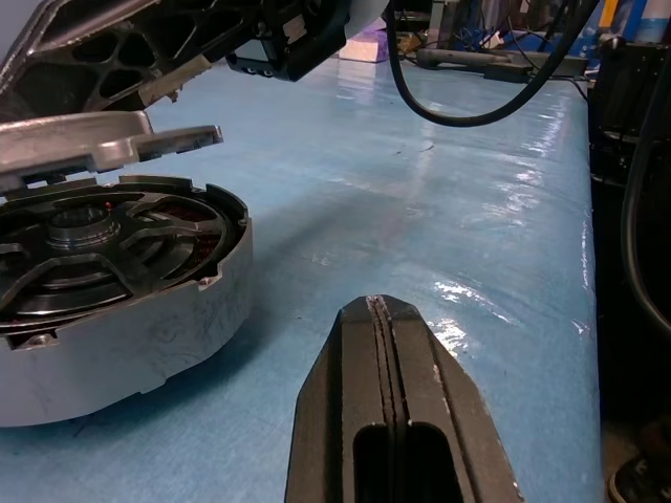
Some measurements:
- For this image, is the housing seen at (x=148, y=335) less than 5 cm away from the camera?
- no
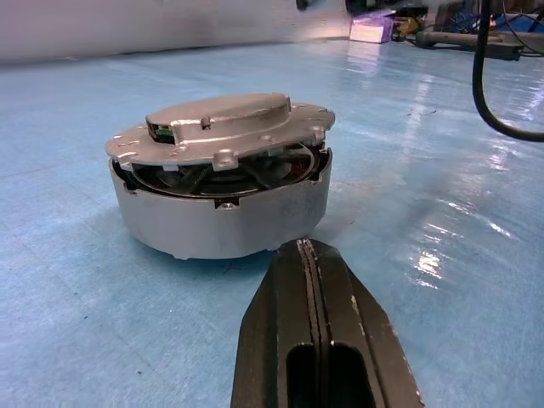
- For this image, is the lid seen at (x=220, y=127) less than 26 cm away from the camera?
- yes
